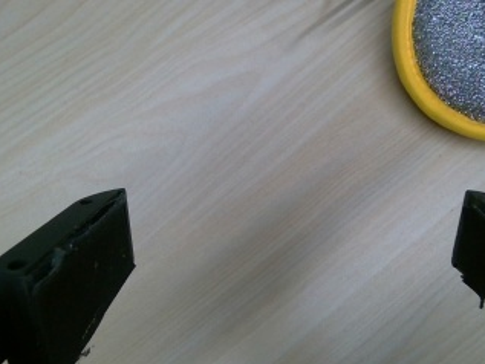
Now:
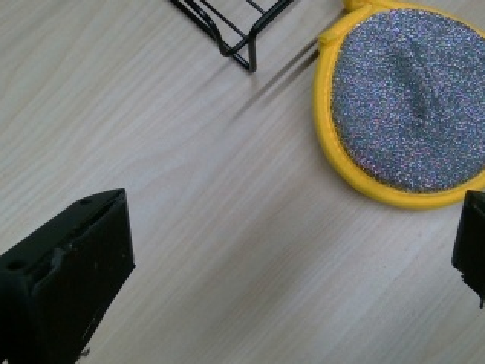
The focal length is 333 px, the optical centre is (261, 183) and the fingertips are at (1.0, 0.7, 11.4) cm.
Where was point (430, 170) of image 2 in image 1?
out of view
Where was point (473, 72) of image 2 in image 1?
out of view
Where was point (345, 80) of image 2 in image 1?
out of view
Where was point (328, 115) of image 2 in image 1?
[408, 32]
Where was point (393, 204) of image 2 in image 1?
[462, 133]
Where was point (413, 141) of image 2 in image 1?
out of view
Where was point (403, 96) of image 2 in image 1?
out of view
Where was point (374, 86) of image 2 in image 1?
[460, 6]
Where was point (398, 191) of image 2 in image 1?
[470, 119]
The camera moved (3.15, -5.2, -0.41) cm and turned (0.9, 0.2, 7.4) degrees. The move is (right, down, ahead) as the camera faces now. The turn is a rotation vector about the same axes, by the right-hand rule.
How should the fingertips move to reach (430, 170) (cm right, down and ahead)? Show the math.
In image 1: out of view, so can't triangulate
Estimated depth ≈ 17.9 cm
Right of the camera = (x - centre x) · depth / focal length = (430 - 261) · 17.9 / 333 = 9.1 cm
Down from the camera = (y - centre y) · depth / focal length = (170 - 183) · 17.9 / 333 = -0.7 cm
Offset = (right, down, depth) - fingertips = (9.1, -0.7, 17.9) - (1.0, 0.7, 11.4) = (8.1, -1.4, 6.5) cm
Would the fingertips close on that exact spot? no
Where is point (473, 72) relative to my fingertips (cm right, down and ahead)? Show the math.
In image 1: out of view, so can't triangulate
Estimated depth ≈ 18.5 cm
Right of the camera = (x - centre x) · depth / focal length = (473 - 261) · 18.5 / 333 = 11.8 cm
Down from the camera = (y - centre y) · depth / focal length = (72 - 183) · 18.5 / 333 = -6.2 cm
Offset = (right, down, depth) - fingertips = (11.8, -6.2, 18.5) - (1.0, 0.7, 11.4) = (10.8, -6.9, 7.1) cm
Would the fingertips close on that exact spot? no
